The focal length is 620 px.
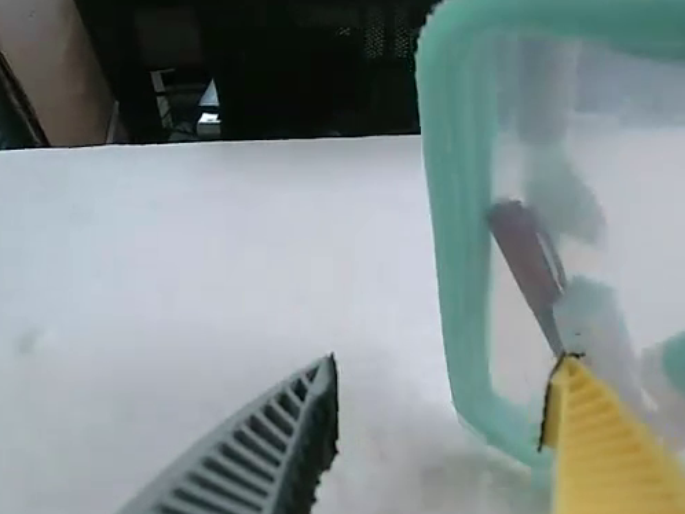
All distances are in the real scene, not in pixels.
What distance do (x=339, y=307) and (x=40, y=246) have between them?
0.21 metres

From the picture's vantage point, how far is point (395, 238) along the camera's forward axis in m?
0.42

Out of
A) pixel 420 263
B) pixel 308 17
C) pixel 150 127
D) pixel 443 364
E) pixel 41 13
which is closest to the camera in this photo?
pixel 443 364

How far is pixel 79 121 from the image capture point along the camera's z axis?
1202 mm

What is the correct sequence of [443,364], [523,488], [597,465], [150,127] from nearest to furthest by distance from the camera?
[597,465], [523,488], [443,364], [150,127]

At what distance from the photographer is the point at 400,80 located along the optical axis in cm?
63.7

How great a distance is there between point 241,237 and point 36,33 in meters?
0.89

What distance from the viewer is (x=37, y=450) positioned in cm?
30.7

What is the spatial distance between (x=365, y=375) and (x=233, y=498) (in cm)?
24.7

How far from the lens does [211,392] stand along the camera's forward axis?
33.0 centimetres

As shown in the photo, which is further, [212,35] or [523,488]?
[212,35]

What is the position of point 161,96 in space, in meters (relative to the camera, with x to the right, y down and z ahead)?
(-0.497, -0.442, 1.742)

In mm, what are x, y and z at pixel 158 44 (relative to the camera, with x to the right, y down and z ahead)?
(-471, -546, 1623)

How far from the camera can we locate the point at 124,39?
148.8cm

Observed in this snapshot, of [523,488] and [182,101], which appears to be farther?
[182,101]

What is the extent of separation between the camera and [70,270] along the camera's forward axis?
40.6cm

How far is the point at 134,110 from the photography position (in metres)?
1.53

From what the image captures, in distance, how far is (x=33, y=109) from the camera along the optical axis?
3.397 ft

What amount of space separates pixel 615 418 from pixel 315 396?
0.174 feet

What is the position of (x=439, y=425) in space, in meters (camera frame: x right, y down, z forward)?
(0.048, 0.084, 0.309)

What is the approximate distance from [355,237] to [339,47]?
273 millimetres

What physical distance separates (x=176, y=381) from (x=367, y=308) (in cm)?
11.5

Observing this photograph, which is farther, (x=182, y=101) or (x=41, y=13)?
(x=182, y=101)
